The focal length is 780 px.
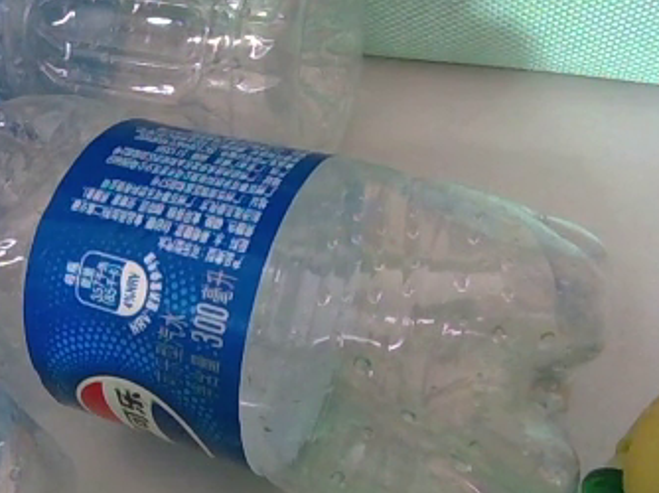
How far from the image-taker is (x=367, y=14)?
191 millimetres

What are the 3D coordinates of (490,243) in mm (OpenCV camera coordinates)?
(22, -1, 113)

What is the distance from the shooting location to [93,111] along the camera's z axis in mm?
144

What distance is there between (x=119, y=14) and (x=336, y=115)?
5.5 cm

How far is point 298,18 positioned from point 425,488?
0.094m

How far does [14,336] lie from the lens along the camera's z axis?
125mm

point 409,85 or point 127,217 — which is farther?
point 409,85

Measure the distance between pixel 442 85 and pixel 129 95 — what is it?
0.089 meters

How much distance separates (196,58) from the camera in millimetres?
149

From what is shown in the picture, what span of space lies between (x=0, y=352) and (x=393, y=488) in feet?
0.216

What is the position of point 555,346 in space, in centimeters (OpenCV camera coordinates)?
(2.9, 1.3, 10.8)

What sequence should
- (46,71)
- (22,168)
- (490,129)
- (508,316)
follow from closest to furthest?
(508,316)
(22,168)
(46,71)
(490,129)

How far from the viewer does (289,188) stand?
0.393 feet

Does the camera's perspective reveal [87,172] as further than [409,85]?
No

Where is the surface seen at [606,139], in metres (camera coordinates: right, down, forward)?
(0.066, -0.026, 0.193)

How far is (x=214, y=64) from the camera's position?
14.8 centimetres

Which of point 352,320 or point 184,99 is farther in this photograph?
point 184,99

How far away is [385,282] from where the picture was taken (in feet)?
0.369

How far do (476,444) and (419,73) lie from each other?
0.119 meters

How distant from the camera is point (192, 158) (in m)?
0.128

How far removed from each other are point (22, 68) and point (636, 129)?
145 millimetres

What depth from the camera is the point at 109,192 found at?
0.404 feet

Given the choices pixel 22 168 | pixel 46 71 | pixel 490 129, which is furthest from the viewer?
pixel 490 129
